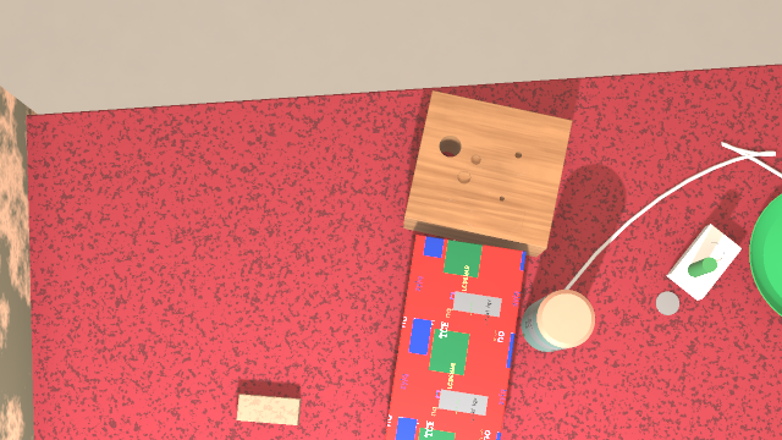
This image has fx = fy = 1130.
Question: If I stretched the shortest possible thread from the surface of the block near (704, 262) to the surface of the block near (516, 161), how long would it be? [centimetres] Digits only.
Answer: 13.4

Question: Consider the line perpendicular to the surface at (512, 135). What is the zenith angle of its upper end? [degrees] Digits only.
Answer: 0

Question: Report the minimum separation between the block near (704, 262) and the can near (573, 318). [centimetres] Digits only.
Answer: 10.8

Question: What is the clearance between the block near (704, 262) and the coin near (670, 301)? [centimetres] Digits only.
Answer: 1.0

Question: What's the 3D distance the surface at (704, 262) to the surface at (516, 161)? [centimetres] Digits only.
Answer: 20.5

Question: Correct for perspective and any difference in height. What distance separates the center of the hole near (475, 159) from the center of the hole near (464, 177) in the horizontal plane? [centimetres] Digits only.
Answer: 2.1

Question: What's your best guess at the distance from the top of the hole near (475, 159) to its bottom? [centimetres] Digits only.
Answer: 0.5

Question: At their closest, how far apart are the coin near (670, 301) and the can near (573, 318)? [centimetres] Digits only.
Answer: 8.8

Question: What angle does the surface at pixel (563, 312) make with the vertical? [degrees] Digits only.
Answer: 90

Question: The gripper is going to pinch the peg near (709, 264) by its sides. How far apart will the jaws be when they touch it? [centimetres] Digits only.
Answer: 1.5

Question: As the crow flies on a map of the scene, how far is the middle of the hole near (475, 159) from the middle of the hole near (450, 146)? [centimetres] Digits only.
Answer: 2.8

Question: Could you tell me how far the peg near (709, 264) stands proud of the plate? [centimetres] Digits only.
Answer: 5.5

